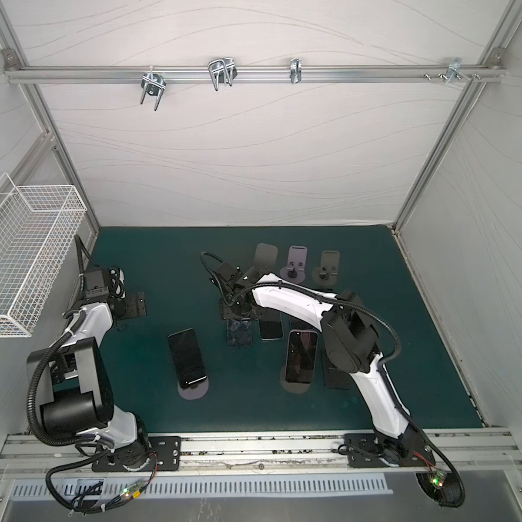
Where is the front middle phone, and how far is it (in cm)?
(301, 368), 79.6 cm
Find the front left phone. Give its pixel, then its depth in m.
(190, 366), 0.788 m
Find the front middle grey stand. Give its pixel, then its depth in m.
(292, 387), 0.855 m
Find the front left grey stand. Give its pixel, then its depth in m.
(200, 389), 0.849 m
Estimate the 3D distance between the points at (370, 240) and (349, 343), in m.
0.776
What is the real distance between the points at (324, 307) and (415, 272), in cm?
77.1
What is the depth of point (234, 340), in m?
0.922
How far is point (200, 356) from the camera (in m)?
0.800
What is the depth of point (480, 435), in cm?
79.5
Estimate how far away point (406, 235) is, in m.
1.264
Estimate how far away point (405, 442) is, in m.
0.649
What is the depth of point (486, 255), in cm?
84.0
